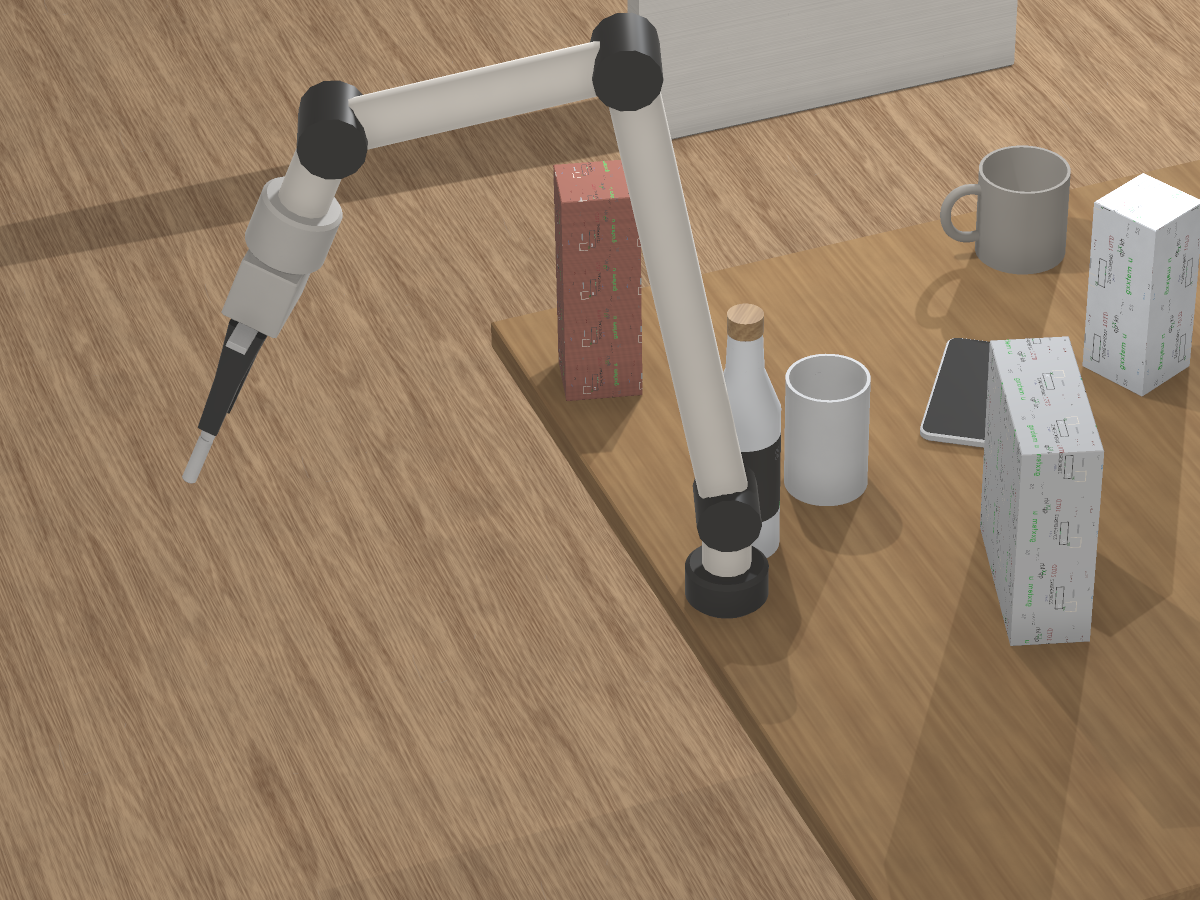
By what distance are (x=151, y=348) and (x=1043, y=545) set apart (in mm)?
1824

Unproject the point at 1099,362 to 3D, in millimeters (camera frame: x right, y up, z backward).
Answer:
(445, 78, -3394)

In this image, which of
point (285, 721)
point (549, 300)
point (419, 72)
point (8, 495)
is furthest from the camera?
point (419, 72)

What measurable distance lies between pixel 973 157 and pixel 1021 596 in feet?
6.377

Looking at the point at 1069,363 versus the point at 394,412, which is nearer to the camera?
the point at 1069,363

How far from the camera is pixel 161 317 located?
15.299ft

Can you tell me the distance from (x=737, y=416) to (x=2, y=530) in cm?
145.1

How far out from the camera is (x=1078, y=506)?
301.3 centimetres

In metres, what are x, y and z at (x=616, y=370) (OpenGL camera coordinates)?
(0.015, 0.070, -3.368)

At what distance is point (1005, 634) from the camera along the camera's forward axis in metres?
3.105

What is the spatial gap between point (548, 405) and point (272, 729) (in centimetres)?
78.8

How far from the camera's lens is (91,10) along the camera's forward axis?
17.346 ft

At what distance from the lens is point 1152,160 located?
4.922 metres

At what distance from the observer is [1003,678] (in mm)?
3059

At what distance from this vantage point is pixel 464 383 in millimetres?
4538

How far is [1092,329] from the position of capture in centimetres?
338.2

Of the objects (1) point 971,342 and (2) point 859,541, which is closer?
(2) point 859,541
